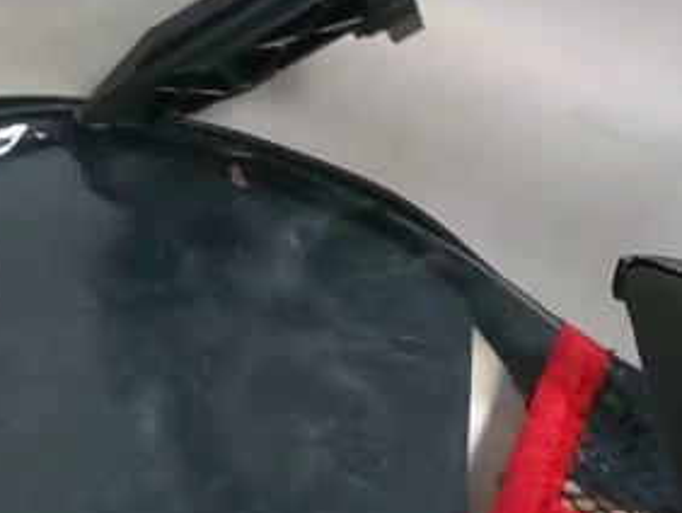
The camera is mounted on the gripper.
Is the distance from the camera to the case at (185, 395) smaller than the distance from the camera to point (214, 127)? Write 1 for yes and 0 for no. 1
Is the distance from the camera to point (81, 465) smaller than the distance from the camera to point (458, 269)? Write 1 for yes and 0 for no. 1
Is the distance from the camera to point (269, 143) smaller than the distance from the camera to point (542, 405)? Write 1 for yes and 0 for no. 0
